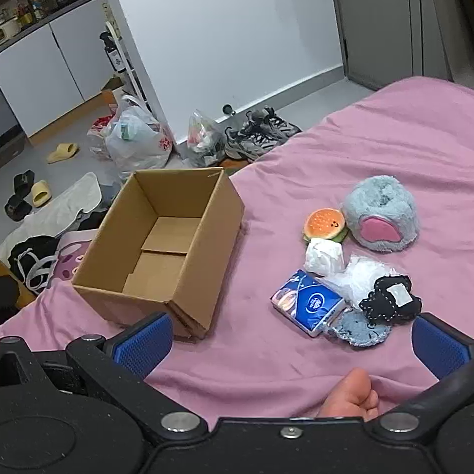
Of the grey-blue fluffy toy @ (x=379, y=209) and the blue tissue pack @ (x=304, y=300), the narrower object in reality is the blue tissue pack.
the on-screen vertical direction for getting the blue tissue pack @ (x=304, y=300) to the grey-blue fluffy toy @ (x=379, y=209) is up
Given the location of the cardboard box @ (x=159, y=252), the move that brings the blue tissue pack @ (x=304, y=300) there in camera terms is 19.1 centimetres left, 3.9 centimetres up and 10.6 centimetres forward.
